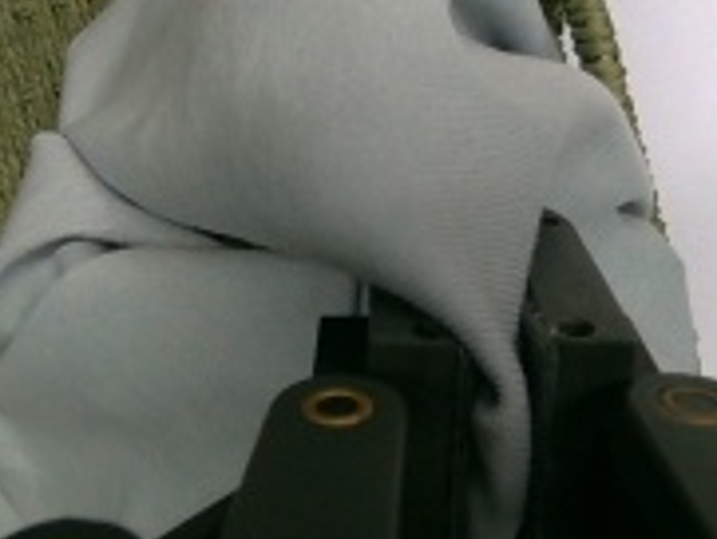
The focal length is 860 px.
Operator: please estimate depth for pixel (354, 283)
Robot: about 0.115 m
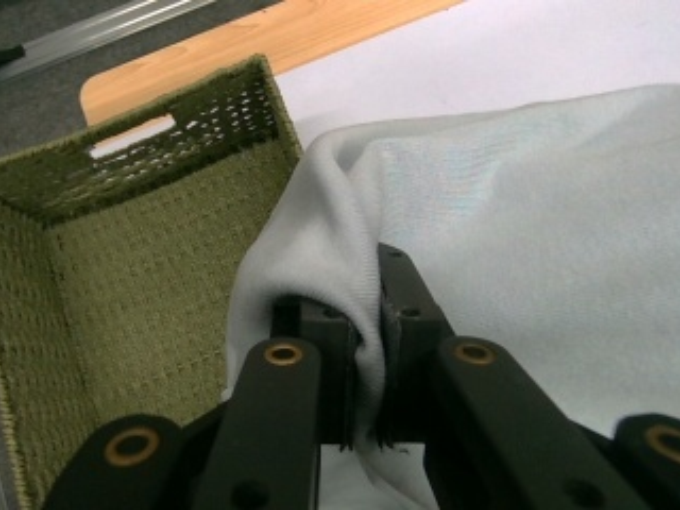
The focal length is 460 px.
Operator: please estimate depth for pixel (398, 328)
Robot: about 0.080 m
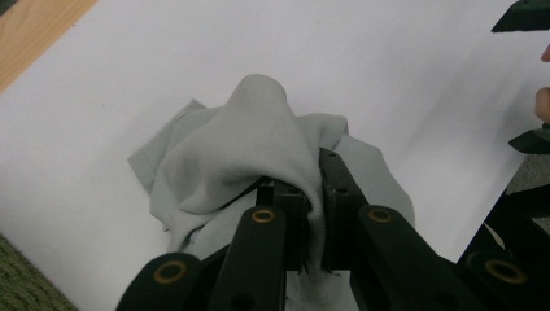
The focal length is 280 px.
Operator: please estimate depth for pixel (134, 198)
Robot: about 0.294 m
